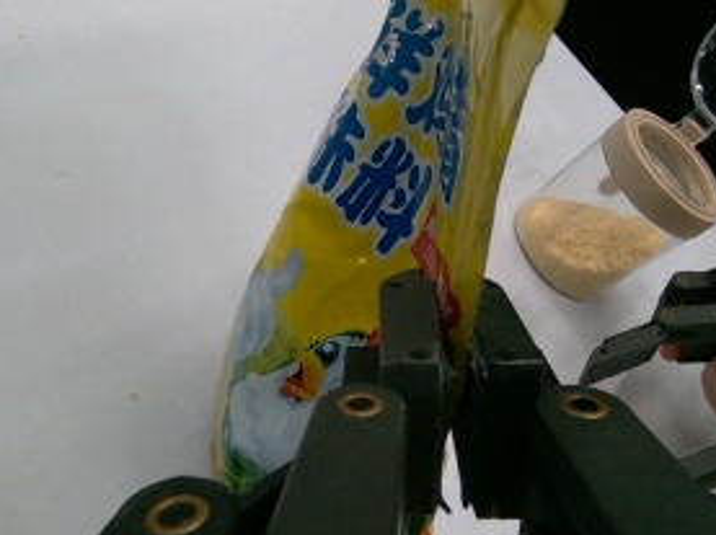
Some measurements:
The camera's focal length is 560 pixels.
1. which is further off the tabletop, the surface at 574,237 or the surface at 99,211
The surface at 574,237
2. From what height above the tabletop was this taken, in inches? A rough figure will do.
Around 8 in
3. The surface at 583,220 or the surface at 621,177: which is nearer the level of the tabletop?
The surface at 583,220
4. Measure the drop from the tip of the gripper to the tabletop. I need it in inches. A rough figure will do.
Around 5 in
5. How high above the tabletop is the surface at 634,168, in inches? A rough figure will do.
Around 3 in
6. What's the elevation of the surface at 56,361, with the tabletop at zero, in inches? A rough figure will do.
Around 0 in
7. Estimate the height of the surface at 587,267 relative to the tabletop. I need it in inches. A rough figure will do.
Around 1 in
